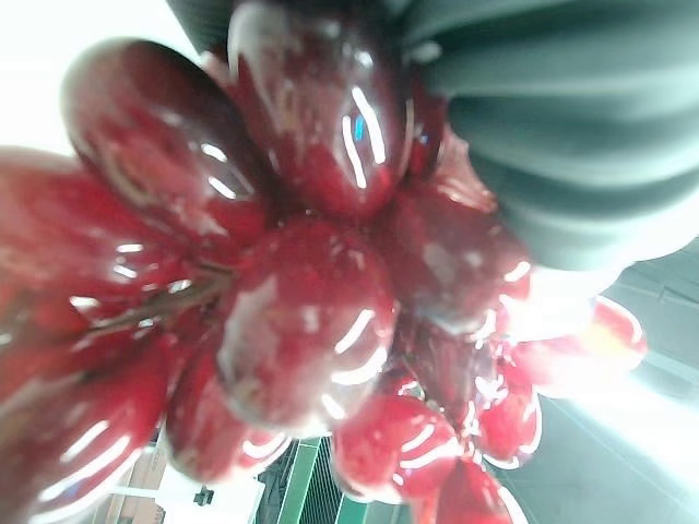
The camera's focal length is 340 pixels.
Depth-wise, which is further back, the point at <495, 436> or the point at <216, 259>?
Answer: The point at <495, 436> is further.
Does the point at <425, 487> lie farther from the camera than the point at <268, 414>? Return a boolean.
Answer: True
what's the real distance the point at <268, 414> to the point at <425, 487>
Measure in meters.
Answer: Roughly 0.048 metres.
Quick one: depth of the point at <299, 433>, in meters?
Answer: Roughly 0.061 metres.
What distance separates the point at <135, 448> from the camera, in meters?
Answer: Approximately 0.061 metres.
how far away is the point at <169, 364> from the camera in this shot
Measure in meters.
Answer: Somewhere near 0.066 metres.
